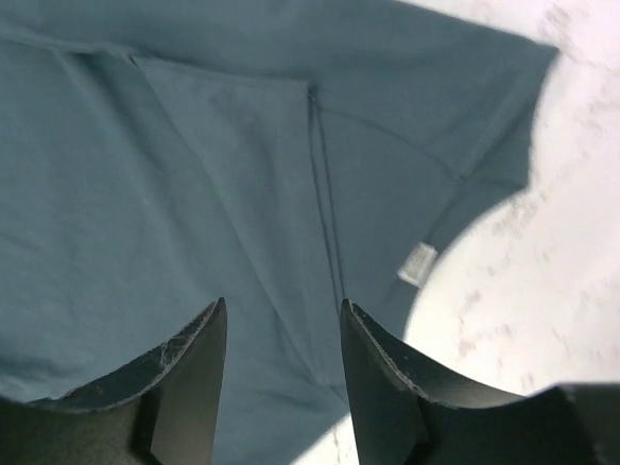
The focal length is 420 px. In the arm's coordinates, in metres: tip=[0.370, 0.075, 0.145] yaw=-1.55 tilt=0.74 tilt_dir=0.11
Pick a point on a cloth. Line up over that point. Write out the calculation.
Cloth: pixel (160, 158)
Where the gripper would land: (300, 261)
Error right in the picture ≈ -0.094 m
Error up in the picture ≈ 0.070 m
Picture right, in the arm's axes = (cos(yaw), sin(yaw)) = (cos(-1.55), sin(-1.55)) = (0.021, -1.000)
Picture up, in the arm's axes = (-sin(yaw), cos(yaw)) = (1.000, 0.021)
Move = error right × picture right + error up × picture up = -0.094 × (0.021, -1.000) + 0.070 × (1.000, 0.021) = (0.068, 0.095) m
New position = tip + move = (0.370, 0.075) + (0.068, 0.095) = (0.438, 0.170) m
Length of the move = √(0.068² + 0.095²) = 0.117 m
Lined up before moving (within 0.02 m)? 0.117 ≥ 0.02, so no
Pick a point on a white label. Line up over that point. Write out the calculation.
White label: pixel (415, 270)
Where the gripper would land: (300, 261)
Error right in the picture ≈ 0.077 m
Error up in the picture ≈ -0.006 m
Picture right, in the arm's axes = (cos(yaw), sin(yaw)) = (cos(-1.55), sin(-1.55)) = (0.021, -1.000)
Picture up, in the arm's axes = (-sin(yaw), cos(yaw)) = (1.000, 0.021)
Move = error right × picture right + error up × picture up = 0.077 × (0.021, -1.000) + (-0.006) × (1.000, 0.021) = (-0.004, -0.077) m
New position = tip + move = (0.370, 0.075) + (-0.004, -0.077) = (0.366, -0.002) m
Length of the move = √((-0.004)² + (-0.077)²) = 0.077 m
Lined up before moving (within 0.02 m)? 0.077 ≥ 0.02, so no
